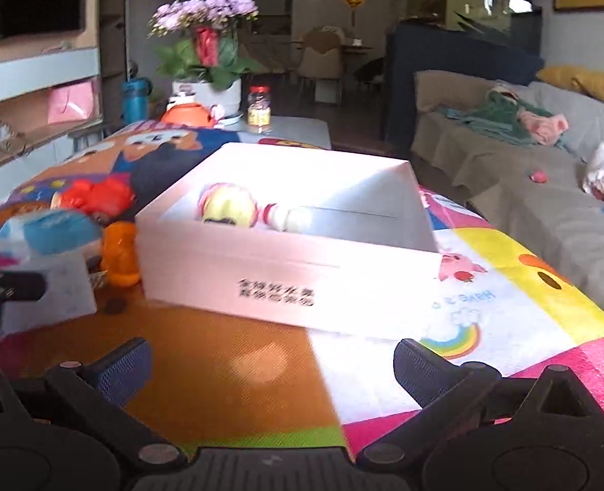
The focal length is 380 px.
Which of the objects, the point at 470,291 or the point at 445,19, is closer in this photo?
the point at 470,291

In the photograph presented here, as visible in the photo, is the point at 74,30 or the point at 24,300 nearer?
the point at 24,300

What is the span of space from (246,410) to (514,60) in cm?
233.3

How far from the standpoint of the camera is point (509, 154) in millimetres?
1093

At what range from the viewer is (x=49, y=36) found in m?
1.671

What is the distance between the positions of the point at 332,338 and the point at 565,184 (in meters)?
1.049

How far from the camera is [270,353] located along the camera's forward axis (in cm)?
22.9

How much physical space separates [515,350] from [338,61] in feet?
12.499

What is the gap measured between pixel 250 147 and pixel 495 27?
2374 millimetres

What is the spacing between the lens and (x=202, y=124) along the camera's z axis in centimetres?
93.5

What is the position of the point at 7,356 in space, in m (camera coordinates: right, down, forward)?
(-0.194, 0.074, 0.191)

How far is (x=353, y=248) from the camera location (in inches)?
8.58

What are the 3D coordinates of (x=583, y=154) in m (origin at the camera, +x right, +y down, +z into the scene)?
(1.176, -0.374, 1.236)

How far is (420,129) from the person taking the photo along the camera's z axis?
182.0 centimetres

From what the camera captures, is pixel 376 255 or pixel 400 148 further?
pixel 400 148

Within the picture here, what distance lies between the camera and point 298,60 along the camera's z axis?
3.802m

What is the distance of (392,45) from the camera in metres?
1.983

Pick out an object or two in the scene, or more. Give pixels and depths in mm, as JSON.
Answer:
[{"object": "mat", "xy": [215, 366], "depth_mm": 215}, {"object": "white carton", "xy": [292, 274], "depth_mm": 232}, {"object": "orange toy", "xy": [120, 253], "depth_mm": 266}, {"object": "pale box", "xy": [56, 289], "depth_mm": 217}, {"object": "yellow toy", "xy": [228, 207], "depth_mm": 313}, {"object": "blue-and-white pack", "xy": [51, 227], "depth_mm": 257}]
